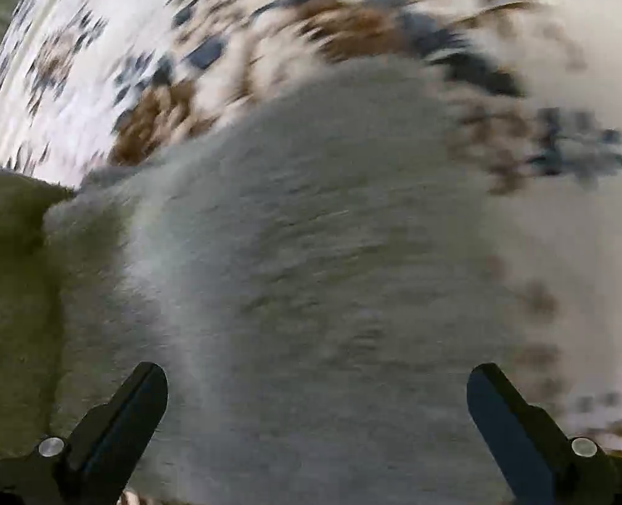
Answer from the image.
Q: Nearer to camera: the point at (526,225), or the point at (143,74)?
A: point at (526,225)
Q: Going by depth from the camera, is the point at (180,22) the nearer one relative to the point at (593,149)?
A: No
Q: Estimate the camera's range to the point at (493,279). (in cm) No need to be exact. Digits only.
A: 20
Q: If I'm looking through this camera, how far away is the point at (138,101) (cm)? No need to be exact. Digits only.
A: 39
